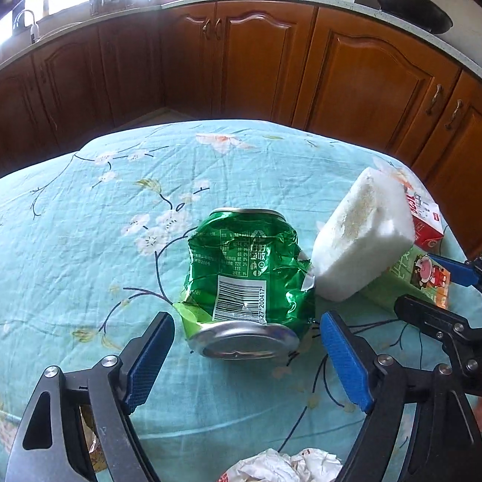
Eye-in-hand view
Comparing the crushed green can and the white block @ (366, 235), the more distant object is the crushed green can.
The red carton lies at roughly 7.0 in from the camera.
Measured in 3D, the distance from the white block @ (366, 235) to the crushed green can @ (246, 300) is 2.7 in.
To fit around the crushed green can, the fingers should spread 2.8 in.
